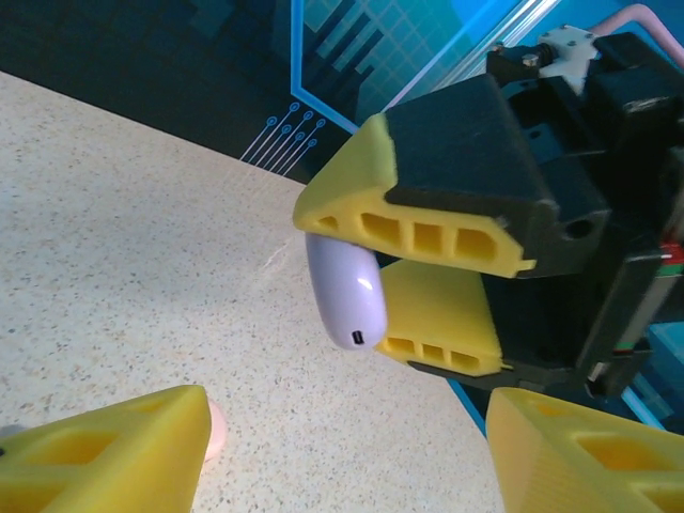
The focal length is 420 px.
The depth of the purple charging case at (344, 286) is 11.6 cm.
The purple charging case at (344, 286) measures 1.9 cm across.
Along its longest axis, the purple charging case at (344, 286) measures 3.3 cm.
